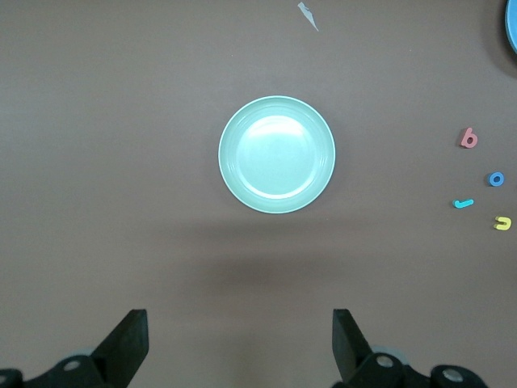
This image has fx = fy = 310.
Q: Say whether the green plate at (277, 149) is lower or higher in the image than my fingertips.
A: Higher
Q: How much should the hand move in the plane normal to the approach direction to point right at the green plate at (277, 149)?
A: 3.8 cm right and 11.3 cm up
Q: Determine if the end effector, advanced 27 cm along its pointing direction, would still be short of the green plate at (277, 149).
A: Yes
